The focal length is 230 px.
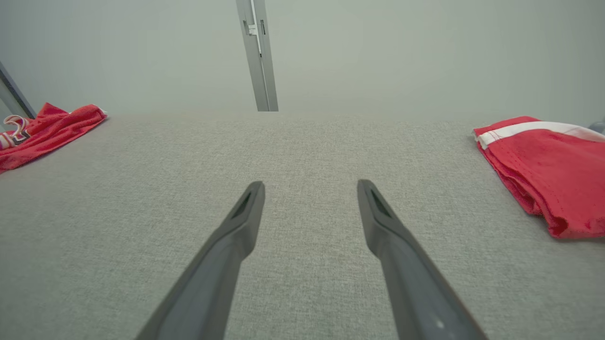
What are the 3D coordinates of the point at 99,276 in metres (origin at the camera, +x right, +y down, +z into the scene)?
(-0.170, 0.090, 0.189)

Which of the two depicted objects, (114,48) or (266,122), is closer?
(266,122)

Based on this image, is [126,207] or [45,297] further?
[126,207]

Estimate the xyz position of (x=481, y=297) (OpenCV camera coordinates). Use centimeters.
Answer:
(12.5, 9.0, 15.8)

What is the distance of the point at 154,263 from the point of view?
194mm

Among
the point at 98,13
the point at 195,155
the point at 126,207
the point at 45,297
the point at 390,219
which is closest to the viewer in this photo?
the point at 390,219

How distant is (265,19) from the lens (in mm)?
617

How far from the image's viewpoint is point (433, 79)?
2.081 feet

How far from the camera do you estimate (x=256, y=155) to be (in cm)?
30.7

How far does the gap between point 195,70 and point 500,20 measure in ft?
2.733

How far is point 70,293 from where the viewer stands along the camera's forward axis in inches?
7.09

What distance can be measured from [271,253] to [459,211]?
17.6 cm

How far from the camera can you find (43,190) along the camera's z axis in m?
0.286

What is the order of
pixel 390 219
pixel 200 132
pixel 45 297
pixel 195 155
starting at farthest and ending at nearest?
pixel 200 132, pixel 195 155, pixel 45 297, pixel 390 219

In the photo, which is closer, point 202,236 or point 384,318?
point 384,318

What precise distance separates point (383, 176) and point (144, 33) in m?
0.823

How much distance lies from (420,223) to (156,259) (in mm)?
232

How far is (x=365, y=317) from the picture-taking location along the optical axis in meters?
0.155

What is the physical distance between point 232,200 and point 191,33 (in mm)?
650

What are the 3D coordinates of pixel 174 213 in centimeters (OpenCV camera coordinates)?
(-12.9, 4.5, 23.4)

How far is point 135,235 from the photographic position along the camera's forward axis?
0.711ft

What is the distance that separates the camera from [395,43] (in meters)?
0.600

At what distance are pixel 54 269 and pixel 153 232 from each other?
0.089 meters
